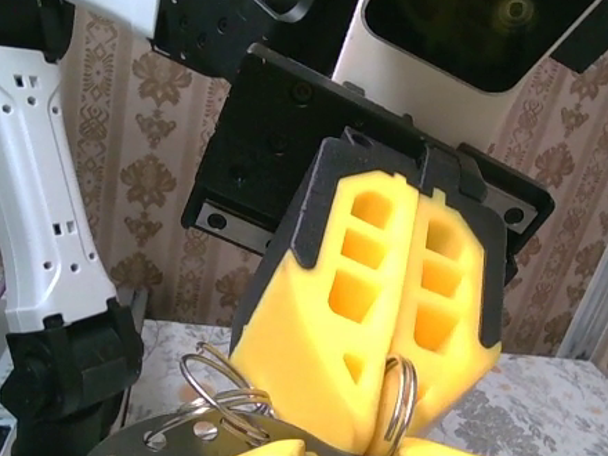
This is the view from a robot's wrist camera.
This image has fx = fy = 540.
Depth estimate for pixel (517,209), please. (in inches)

Maybe 6.4 in.

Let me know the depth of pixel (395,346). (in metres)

Its depth is about 0.103 m.

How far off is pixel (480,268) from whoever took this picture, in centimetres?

Looks like 12.2 cm.

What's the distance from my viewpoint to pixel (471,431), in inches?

24.1 in, roughly.

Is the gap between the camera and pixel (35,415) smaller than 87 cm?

yes

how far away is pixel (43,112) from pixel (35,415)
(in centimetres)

Close to 21.3 cm.

